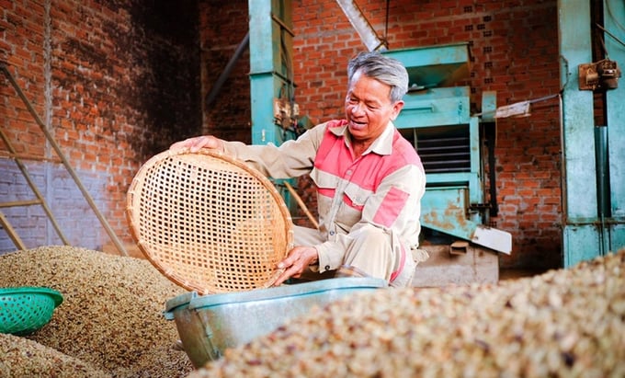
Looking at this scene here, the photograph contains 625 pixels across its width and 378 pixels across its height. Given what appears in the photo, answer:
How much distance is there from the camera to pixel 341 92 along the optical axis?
19.9ft

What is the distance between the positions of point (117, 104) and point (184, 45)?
1498 millimetres

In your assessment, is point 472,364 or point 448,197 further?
point 448,197

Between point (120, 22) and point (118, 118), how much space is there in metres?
0.96

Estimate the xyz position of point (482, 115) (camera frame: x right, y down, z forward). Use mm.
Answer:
(1161, -501, 3760)

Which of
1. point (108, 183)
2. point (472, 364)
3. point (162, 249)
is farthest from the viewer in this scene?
point (108, 183)

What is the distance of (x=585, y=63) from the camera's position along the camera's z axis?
109 inches

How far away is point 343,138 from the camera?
211 centimetres

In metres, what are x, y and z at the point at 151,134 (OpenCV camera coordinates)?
(-1.70, -0.57, 5.81)

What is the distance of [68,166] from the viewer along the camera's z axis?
4012mm

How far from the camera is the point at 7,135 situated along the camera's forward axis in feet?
13.6

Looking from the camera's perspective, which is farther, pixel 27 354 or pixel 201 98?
pixel 201 98

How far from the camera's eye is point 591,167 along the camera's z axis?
272cm

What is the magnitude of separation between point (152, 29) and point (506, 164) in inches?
156

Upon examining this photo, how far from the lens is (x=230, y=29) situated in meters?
6.61

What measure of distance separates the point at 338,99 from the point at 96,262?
378 cm

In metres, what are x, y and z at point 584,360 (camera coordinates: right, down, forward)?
(0.30, 0.19, 0.61)

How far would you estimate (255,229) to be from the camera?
190cm

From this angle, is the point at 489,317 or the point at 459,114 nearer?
the point at 489,317

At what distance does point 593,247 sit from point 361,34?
2302 mm

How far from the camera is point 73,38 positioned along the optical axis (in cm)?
481

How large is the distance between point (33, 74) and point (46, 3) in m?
0.64

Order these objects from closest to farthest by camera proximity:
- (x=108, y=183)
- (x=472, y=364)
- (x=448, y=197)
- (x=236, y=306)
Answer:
(x=472, y=364) → (x=236, y=306) → (x=448, y=197) → (x=108, y=183)
